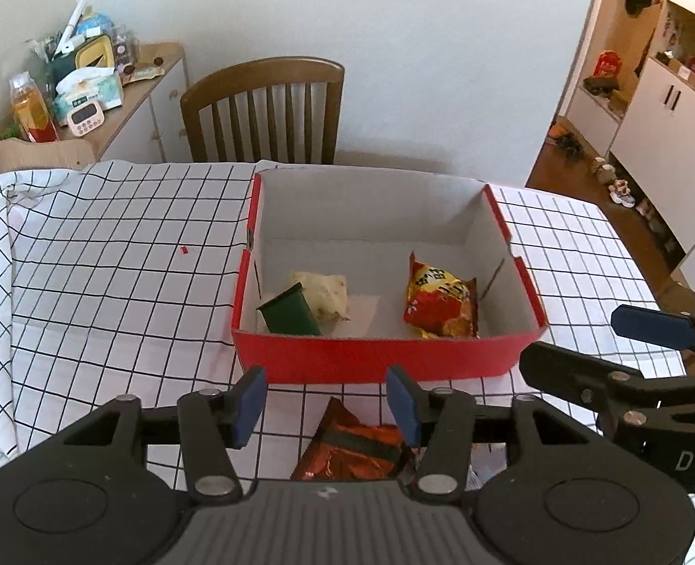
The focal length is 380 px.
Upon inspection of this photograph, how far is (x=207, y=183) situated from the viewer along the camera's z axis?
21.82 inches

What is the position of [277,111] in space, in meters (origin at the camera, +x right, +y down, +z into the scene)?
(-0.191, -0.480, 0.980)

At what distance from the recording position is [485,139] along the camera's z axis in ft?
4.127

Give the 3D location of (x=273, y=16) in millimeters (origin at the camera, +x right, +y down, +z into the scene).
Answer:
(-203, -769, 889)

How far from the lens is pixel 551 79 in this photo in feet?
3.420

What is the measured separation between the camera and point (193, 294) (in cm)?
42.8

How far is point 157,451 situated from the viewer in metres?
0.308

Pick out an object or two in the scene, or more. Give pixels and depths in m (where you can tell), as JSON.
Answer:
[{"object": "box", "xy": [382, 364]}, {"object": "dark green packet", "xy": [292, 314], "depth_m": 0.383}, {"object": "orange-and-dark wrapper", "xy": [351, 447], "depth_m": 0.293}, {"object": "pale yellow packet", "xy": [326, 293], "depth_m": 0.395}, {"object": "red-and-yellow snack bag", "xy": [441, 299], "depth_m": 0.380}, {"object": "tablecloth", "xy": [103, 275], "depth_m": 0.428}]

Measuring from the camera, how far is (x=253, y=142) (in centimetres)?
100.2

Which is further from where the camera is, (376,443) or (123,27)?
(123,27)

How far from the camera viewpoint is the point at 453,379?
0.387 m

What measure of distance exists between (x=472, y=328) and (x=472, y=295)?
0.163ft

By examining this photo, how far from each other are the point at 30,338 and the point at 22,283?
0.363 feet

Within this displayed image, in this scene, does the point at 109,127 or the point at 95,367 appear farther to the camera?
the point at 109,127

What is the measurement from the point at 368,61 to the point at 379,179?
81.3 centimetres

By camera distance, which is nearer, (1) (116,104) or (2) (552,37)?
(1) (116,104)

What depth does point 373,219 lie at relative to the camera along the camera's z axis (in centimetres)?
47.5

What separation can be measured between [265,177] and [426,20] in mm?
890
